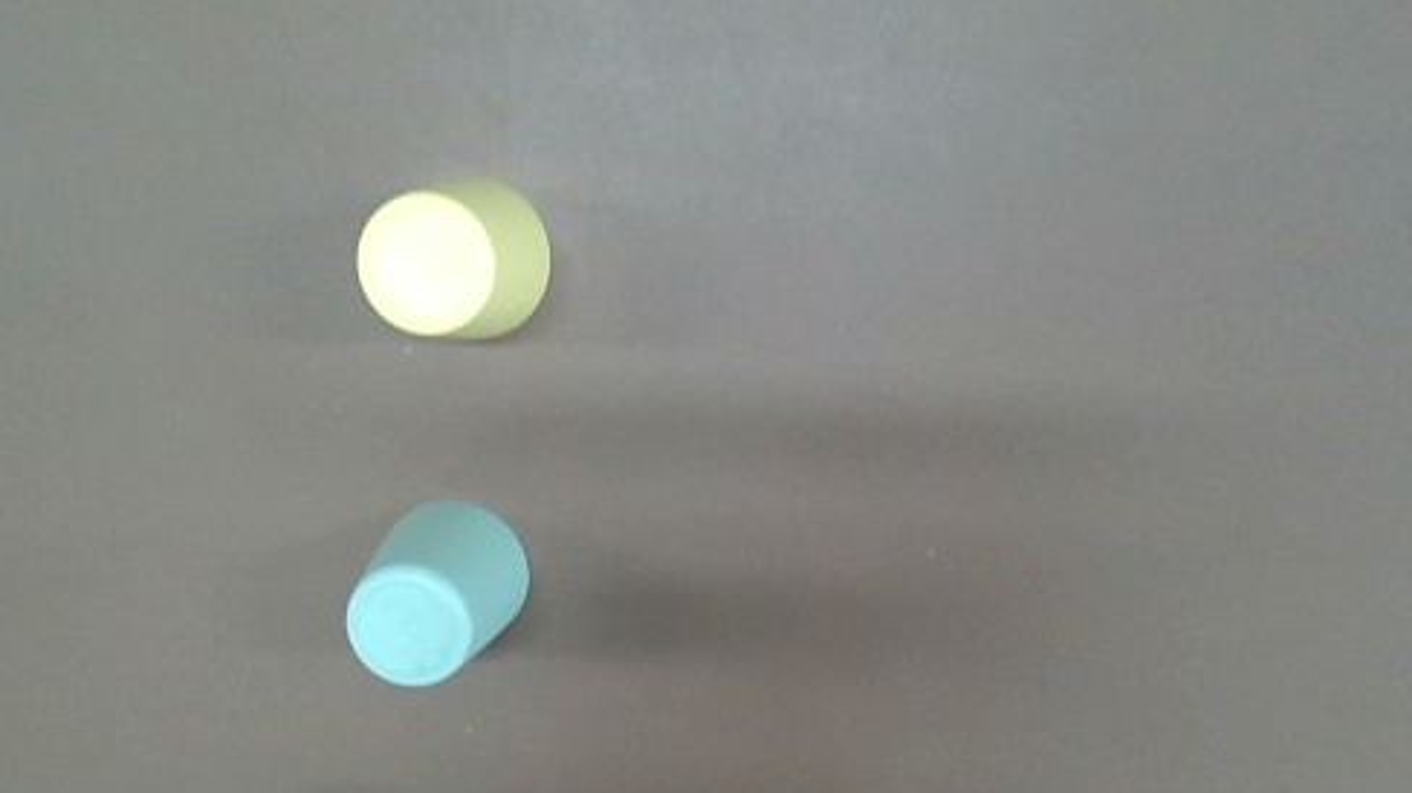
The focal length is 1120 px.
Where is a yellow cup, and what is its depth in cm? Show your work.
Pixel: (455, 253)
Edge pixels: (452, 183), (452, 337)
Span in pixels = 337 - 183 = 154 px
Actual span ≈ 6.3 cm
Depth = focal length · actual span / span in pixels = 1120 · 6.3 / 154 = 45.8 cm
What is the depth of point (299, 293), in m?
0.539
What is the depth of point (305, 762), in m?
0.600
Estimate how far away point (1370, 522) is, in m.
0.540
